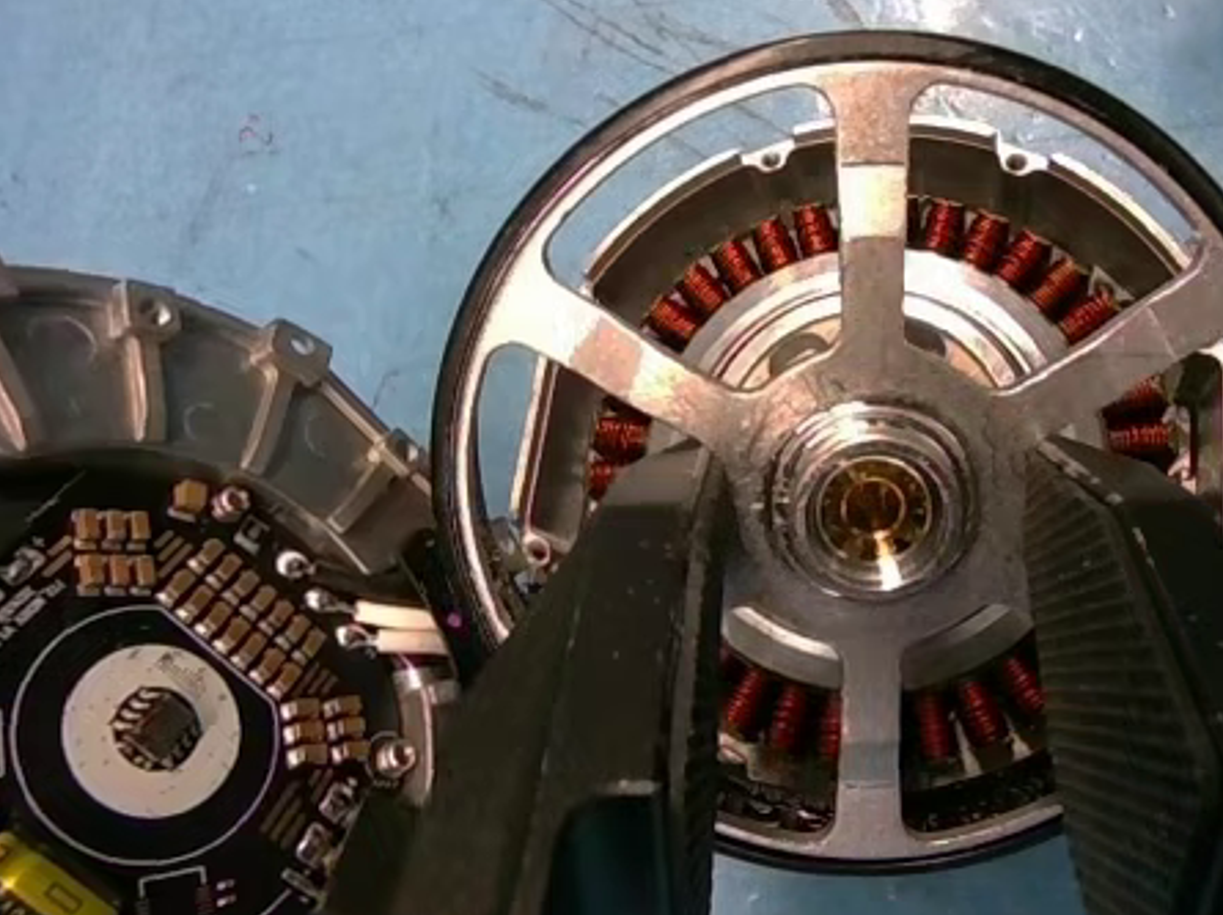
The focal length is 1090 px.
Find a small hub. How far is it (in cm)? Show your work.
Position in the image: (872, 490)
Edge pixels: (773, 501), (971, 501)
Size in pixels = 971 - 773 = 198 px
Actual size ≈ 1.9 cm
Distance = focal length · actual size / size in pixels = 1090 · 1.9 / 198 = 10.5 cm
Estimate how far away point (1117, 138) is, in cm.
10.5
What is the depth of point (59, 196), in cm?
22.3
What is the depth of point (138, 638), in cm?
10.2
